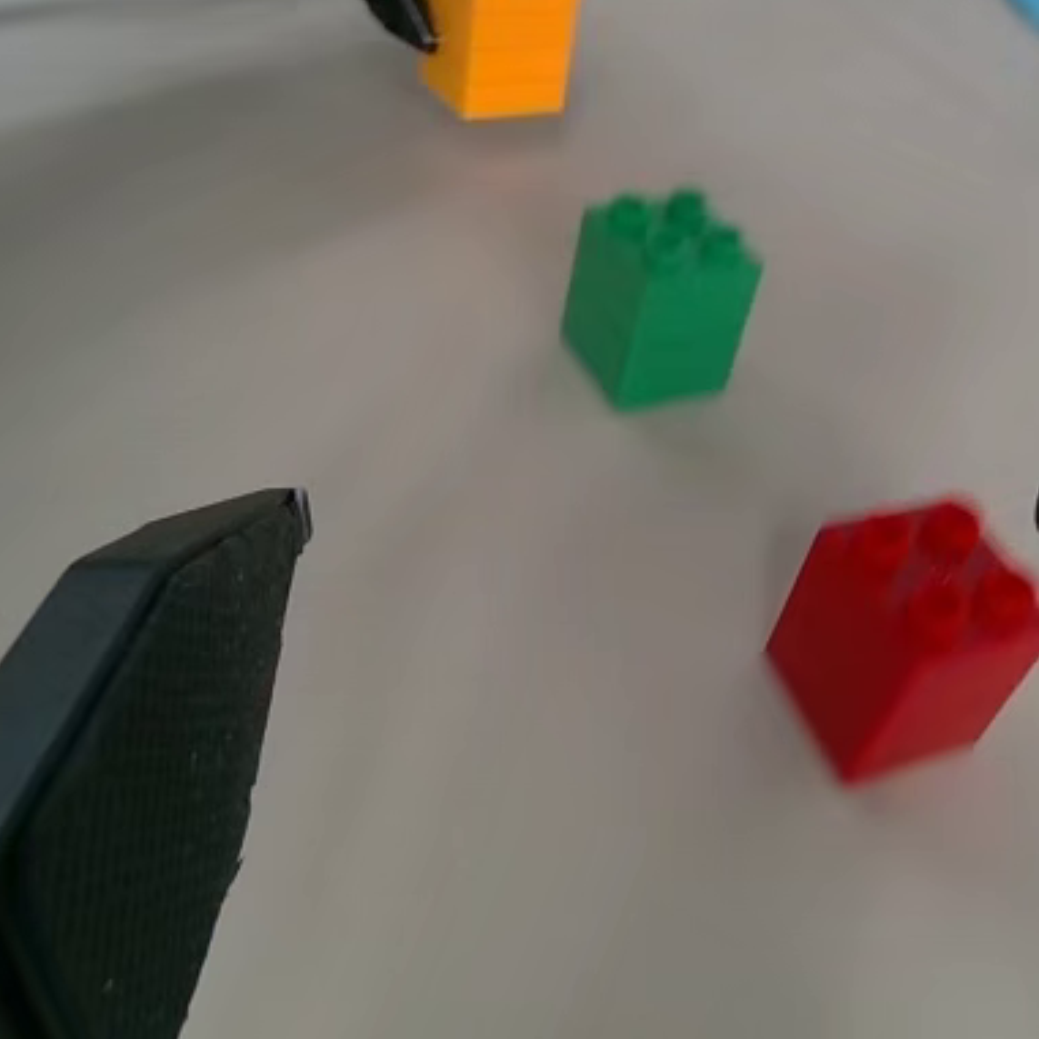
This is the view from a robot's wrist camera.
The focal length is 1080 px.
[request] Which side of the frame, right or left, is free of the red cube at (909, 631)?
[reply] Left
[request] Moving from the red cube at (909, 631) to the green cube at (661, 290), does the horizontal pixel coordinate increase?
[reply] No
